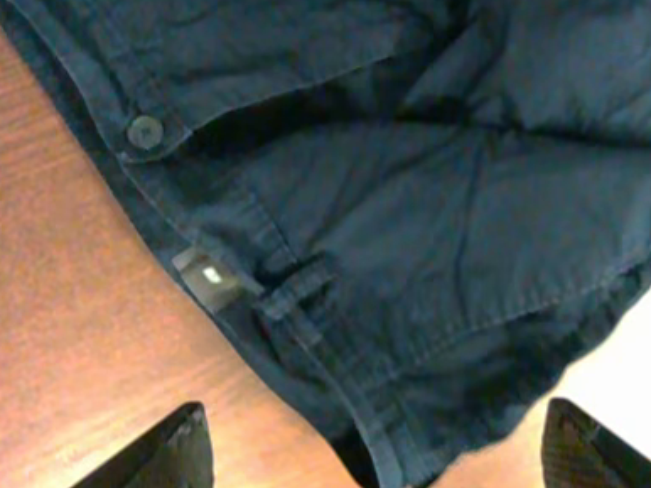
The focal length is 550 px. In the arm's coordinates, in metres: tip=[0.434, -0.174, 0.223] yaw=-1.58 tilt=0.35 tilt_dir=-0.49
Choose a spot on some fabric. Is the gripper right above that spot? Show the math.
Fabric: pixel (449, 124)
Where the gripper would land: (319, 253)
Offset right in the picture: about 0.068 m
Offset up in the picture: about 0.064 m
Picture right, in the arm's axes = (cos(yaw), sin(yaw)) = (cos(-1.58), sin(-1.58)) = (-0.009, -1.000)
Picture up, in the arm's axes = (-sin(yaw), cos(yaw)) = (1.000, -0.009)
Move = offset right * picture right + offset up * picture up = 0.068 * (-0.009, -1.000) + 0.064 * (1.000, -0.009) = (0.063, -0.069) m
Goal = tip + move = (0.434, -0.174) + (0.063, -0.069) = (0.497, -0.243) m
Distance to move = sqrt(0.063^2 + (-0.069)^2) = 0.093 m
Lined up (within 0.02 m)? 0.093 >= 0.02, so no
